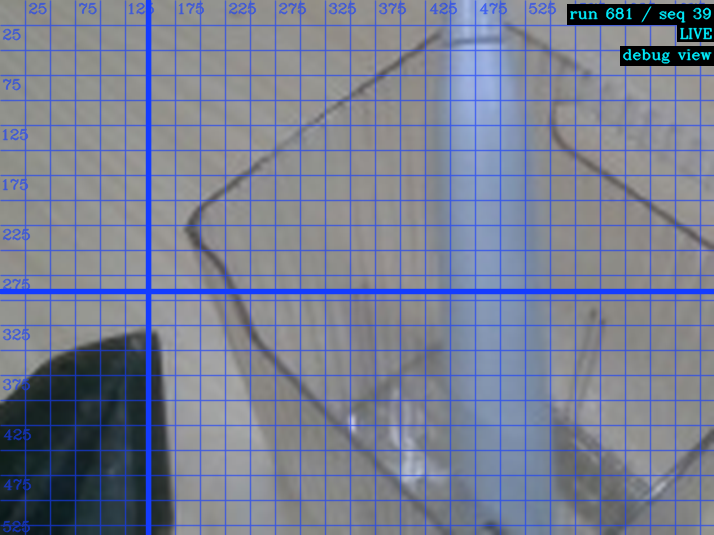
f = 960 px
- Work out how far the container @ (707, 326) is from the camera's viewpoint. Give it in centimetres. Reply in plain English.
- As far as I can tell, the container @ (707, 326) is 22.0 cm from the camera.
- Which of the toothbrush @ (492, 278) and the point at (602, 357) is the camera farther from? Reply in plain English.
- Between the toothbrush @ (492, 278) and the point at (602, 357), the more distant from the lens is the point at (602, 357).
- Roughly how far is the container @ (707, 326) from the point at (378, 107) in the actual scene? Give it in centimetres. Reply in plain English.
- Measured point to point, the container @ (707, 326) and the point at (378, 107) are 9.3 cm apart.
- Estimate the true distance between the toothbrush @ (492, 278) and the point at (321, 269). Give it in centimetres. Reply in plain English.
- The toothbrush @ (492, 278) and the point at (321, 269) are 5.1 cm apart.
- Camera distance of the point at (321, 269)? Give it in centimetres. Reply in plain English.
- The distance from the camera to the point at (321, 269) is 24.6 cm.
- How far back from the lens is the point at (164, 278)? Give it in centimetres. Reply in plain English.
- Seen from the camera, the point at (164, 278) lies at a depth of 33.2 cm.
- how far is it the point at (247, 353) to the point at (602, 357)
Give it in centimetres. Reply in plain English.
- Between the point at (247, 353) and the point at (602, 357), the distance is 10.4 cm.
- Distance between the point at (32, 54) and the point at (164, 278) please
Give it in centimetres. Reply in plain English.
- From the point at (32, 54) to the point at (164, 278) it is 14.4 cm.
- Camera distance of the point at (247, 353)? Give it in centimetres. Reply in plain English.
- The distance between the lens and the point at (247, 353) is 21.5 cm.
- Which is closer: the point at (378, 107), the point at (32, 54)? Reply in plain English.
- Of the two, the point at (378, 107) and the point at (32, 54), the one nearest the camera is the point at (378, 107).
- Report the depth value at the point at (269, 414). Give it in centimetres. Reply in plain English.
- Relative to the camera, the point at (269, 414) sits at a depth of 23.9 cm.
